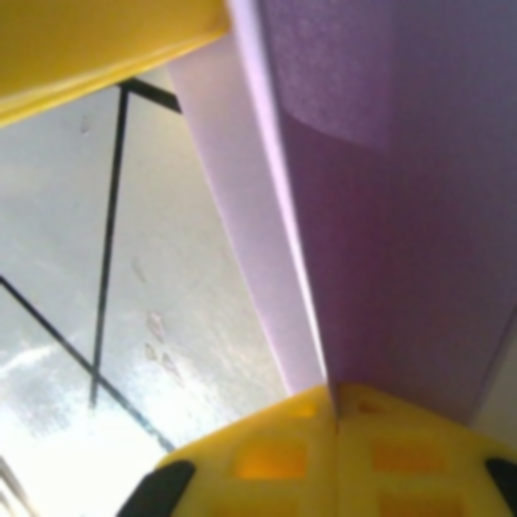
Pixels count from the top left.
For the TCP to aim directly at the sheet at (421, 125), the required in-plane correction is 1.4 cm right and 5.4 cm up.
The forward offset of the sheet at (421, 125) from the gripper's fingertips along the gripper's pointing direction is 1.1 cm.
